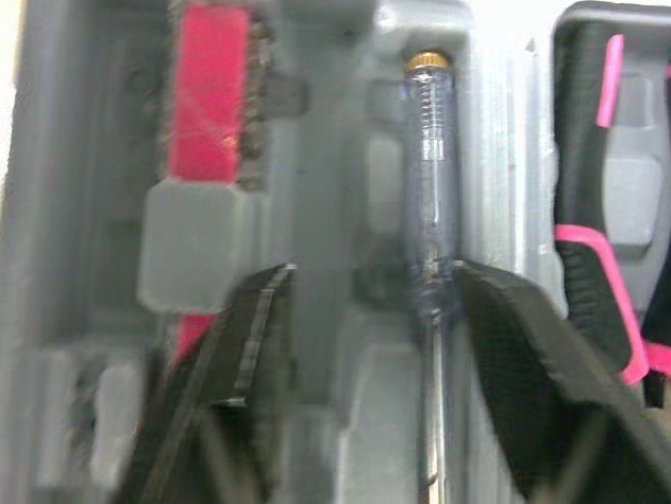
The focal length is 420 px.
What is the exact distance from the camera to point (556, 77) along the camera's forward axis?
10.8cm

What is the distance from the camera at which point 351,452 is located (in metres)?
0.105

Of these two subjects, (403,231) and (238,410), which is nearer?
(238,410)

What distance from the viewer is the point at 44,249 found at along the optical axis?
9.7 centimetres

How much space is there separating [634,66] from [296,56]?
0.096 m

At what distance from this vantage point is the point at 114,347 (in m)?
0.100

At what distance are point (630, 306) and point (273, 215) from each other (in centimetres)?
9.3

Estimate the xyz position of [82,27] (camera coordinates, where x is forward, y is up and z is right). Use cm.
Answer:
(10.3, 5.6, -6.3)

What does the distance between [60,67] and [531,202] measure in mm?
119

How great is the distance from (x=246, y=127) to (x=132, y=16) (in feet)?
0.146

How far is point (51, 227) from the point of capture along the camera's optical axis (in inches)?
3.88

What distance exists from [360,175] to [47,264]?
0.266 feet

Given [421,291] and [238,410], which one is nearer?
[238,410]

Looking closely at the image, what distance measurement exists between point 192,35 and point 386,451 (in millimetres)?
112

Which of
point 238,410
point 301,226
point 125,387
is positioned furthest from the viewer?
point 301,226

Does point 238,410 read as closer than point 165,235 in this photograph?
Yes

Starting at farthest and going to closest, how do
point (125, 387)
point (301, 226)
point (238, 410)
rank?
point (301, 226), point (125, 387), point (238, 410)

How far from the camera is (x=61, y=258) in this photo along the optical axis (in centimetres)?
10.1

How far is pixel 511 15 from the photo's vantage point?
102mm

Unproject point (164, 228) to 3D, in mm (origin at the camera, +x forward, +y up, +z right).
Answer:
(95, 6, -39)

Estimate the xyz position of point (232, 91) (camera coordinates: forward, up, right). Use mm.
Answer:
(100, 39, -25)

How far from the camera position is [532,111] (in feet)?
0.336

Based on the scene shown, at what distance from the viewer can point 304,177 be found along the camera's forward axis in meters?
0.117
